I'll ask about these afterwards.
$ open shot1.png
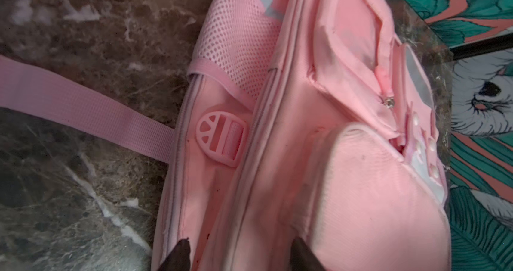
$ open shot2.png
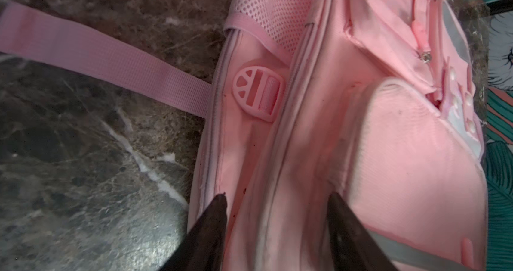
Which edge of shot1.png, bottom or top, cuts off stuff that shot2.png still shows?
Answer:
Bottom
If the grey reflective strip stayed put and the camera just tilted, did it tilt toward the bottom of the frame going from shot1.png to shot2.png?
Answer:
Yes
